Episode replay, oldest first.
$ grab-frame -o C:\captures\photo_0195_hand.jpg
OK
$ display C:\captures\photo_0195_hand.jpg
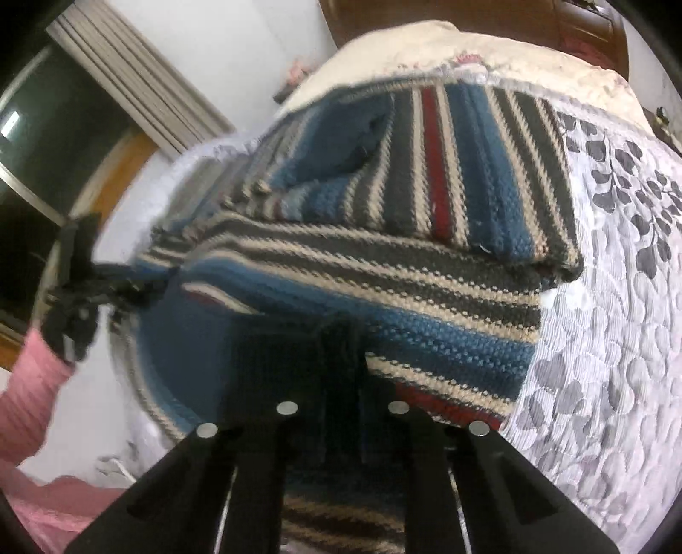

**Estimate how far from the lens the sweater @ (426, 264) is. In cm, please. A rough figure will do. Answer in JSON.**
{"value_cm": 14}

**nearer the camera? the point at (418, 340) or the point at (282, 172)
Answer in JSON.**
{"value": "point at (418, 340)"}

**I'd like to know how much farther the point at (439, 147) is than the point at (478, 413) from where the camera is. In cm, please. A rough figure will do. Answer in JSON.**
{"value_cm": 4}

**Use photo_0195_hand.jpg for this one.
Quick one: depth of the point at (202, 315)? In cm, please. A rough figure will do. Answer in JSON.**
{"value_cm": 21}

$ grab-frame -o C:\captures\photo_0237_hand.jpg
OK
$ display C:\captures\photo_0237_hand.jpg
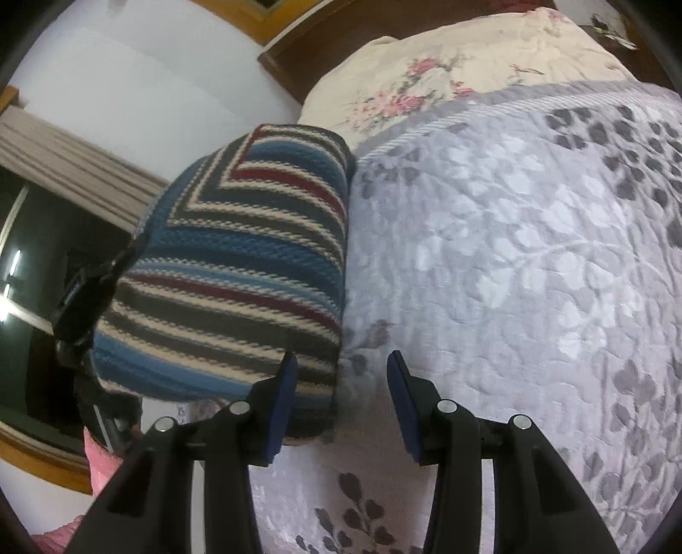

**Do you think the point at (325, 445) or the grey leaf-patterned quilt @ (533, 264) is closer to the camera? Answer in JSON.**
{"value": "grey leaf-patterned quilt @ (533, 264)"}

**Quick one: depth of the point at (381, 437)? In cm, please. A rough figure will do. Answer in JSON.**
{"value_cm": 18}

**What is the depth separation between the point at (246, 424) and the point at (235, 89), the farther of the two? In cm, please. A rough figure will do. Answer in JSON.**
{"value_cm": 132}

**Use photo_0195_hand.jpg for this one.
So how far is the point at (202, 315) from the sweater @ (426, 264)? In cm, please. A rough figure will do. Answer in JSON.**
{"value_cm": 18}

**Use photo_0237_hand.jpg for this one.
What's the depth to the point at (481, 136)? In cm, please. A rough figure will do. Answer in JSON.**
{"value_cm": 19}

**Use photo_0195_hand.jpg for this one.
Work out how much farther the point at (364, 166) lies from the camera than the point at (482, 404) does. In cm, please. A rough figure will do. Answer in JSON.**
{"value_cm": 7}

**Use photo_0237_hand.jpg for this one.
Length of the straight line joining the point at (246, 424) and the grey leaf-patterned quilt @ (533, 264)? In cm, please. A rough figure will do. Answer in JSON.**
{"value_cm": 19}

